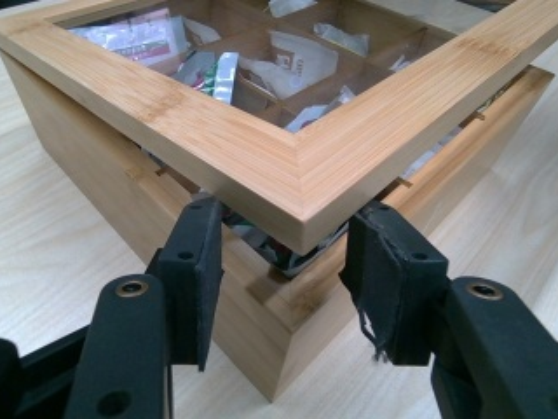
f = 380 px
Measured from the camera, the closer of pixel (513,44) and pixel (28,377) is pixel (28,377).
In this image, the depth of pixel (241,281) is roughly 11.9cm.
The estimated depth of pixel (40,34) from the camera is 17.9cm.
